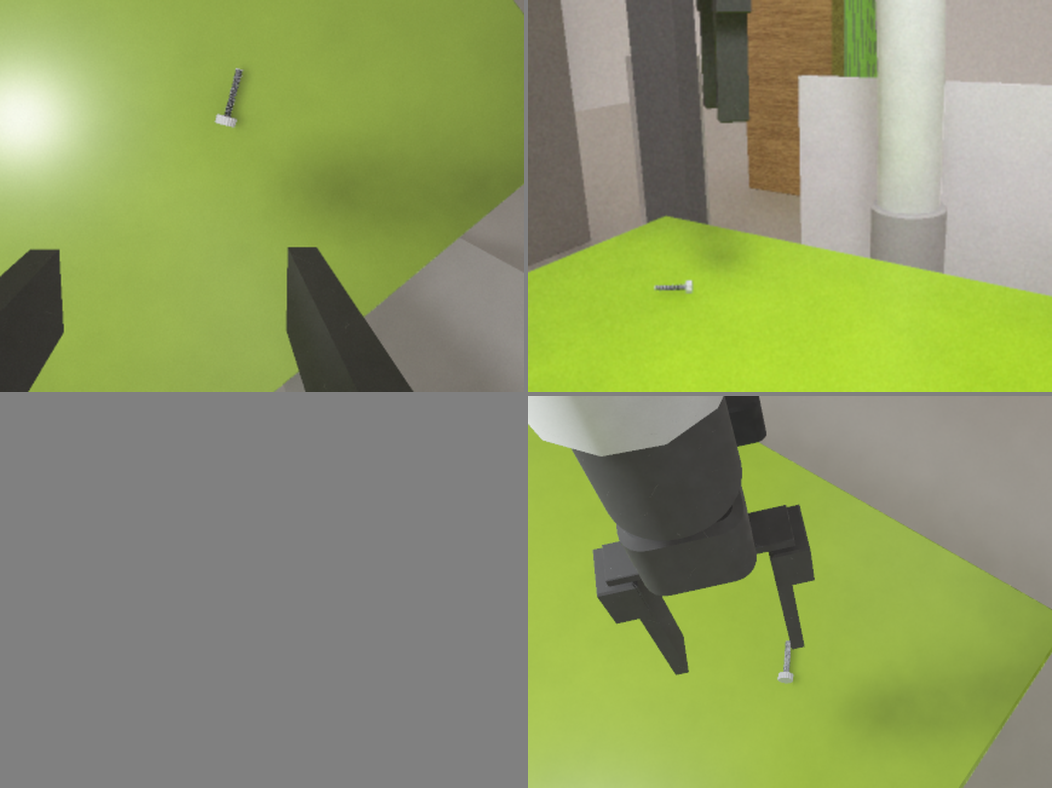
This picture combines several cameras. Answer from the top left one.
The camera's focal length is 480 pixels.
How far forward, along the gripper's axis, is the bolt near (230, 102) from the tips of the jaws, in centimetres? Leave out the unit. -> 15.7
Please state the horizontal and vertical adjustment that aligns the gripper's axis with the bolt near (230, 102). Give it in centimetres. Leave out the unit. Count right and down as positive. -> (+2.2, -4.5)
